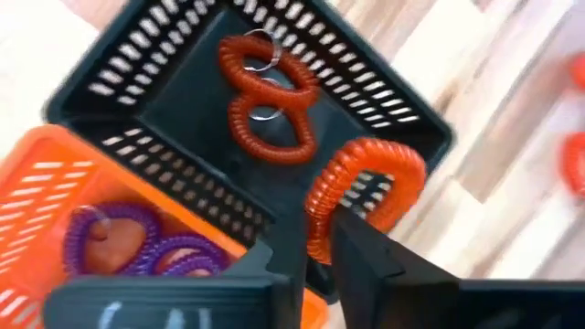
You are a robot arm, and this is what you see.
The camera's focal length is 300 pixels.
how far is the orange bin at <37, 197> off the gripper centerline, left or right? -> Roughly 13.8 cm to the left.
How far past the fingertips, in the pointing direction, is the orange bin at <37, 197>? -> 3.4 cm along the approach axis.
